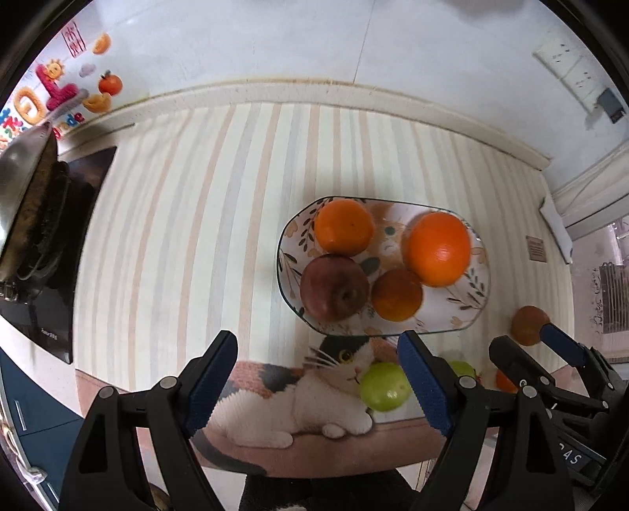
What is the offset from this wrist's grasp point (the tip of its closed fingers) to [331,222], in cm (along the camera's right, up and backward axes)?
(1.5, 7.8, -10.4)

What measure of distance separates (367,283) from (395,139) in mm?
263

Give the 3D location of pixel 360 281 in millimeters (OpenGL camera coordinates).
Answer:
(40, -13, -219)

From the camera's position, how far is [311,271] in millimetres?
220

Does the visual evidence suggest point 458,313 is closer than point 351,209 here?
No

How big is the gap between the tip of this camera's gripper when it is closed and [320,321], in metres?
0.11

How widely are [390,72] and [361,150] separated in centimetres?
15.1

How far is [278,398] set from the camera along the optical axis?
24.2 centimetres

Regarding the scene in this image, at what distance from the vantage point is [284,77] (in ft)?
0.98

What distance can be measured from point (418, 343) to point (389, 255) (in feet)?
0.65

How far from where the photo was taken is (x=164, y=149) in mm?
305

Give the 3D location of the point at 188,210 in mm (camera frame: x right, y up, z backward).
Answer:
(-172, 76, -285)

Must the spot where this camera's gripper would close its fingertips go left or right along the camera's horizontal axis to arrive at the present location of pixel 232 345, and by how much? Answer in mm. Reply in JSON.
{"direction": "left", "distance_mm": 40}

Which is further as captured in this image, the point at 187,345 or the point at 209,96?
the point at 209,96

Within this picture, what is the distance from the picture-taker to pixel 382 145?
335mm

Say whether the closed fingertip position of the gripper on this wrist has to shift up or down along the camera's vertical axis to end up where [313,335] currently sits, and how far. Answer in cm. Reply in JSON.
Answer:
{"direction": "down", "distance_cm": 4.2}

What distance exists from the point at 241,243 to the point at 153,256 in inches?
5.03

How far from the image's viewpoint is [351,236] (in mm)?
236

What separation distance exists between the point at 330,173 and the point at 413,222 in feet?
0.42

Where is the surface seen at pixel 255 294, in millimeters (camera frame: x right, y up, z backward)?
(-69, -31, -268)

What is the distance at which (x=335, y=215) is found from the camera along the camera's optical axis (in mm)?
235

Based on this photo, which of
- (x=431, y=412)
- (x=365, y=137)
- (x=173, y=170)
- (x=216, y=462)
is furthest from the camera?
(x=365, y=137)

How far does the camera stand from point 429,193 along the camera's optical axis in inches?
12.67

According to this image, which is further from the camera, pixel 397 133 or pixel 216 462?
pixel 397 133

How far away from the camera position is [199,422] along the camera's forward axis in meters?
0.07

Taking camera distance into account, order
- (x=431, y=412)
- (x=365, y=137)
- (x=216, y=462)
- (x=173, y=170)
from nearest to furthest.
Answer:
1. (x=431, y=412)
2. (x=216, y=462)
3. (x=173, y=170)
4. (x=365, y=137)

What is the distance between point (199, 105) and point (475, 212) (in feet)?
1.66
